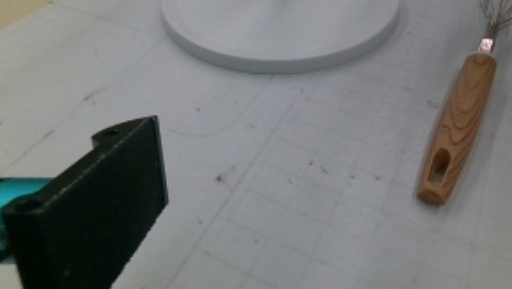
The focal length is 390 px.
Tell me the distance from the camera to the wooden handle.
=> About 21.9 cm.
How much is the width of the wooden handle?
=> About 2.2 cm.
